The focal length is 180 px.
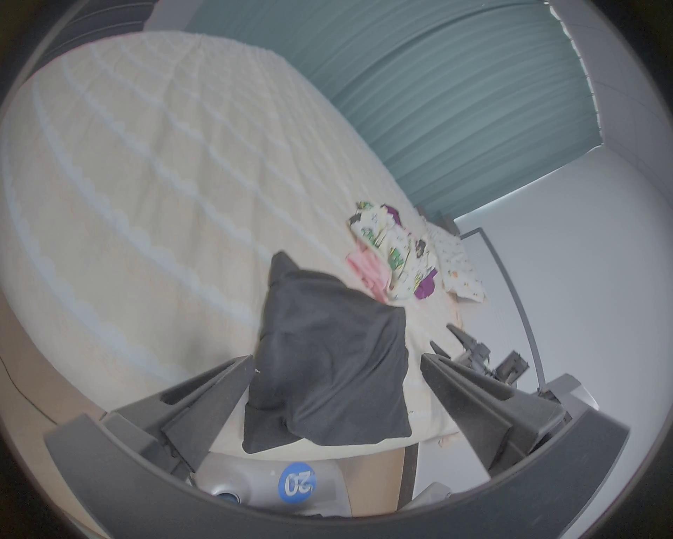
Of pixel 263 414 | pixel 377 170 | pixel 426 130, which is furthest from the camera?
pixel 426 130

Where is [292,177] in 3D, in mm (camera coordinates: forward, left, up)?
(298, 76, 163)

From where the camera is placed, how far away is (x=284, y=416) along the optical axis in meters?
0.131

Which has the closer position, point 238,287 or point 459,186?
point 238,287

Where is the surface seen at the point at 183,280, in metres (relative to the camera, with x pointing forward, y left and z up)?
(0.131, 0.133, -0.010)

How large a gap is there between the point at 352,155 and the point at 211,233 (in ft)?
2.149

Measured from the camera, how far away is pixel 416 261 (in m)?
0.395

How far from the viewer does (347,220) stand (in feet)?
1.252

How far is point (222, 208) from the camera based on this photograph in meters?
0.181

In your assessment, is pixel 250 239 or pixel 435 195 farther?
pixel 435 195

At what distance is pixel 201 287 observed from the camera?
141mm

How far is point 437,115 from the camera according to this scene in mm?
1037

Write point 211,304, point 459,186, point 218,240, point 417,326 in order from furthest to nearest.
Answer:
point 459,186 > point 417,326 > point 218,240 > point 211,304

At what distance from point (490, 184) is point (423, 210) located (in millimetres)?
753

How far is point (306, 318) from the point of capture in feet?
0.620

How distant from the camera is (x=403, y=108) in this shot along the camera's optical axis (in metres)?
1.062

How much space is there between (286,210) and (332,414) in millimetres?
274

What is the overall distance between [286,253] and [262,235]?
3.8 cm

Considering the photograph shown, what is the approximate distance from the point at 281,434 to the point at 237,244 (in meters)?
0.195

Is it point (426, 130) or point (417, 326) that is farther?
point (426, 130)

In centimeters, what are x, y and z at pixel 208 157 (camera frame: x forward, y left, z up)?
(18.1, 16.3, 14.4)

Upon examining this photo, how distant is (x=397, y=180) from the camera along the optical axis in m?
1.549

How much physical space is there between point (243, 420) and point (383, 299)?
31.5 centimetres
